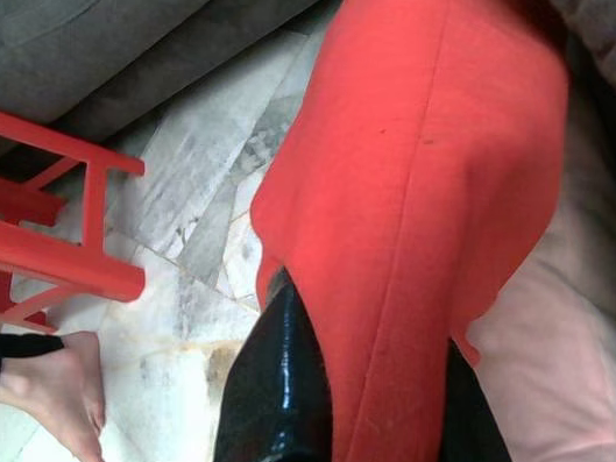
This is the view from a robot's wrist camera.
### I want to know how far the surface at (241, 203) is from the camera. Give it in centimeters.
84.0 centimeters.

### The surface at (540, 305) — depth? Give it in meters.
Close to 0.288 meters.

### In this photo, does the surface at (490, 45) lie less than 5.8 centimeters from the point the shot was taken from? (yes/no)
no

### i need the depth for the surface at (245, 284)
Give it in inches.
31.3 inches from the camera.

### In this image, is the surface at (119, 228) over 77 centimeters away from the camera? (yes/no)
yes

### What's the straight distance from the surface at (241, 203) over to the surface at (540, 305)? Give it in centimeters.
About 61.8 centimeters apart.

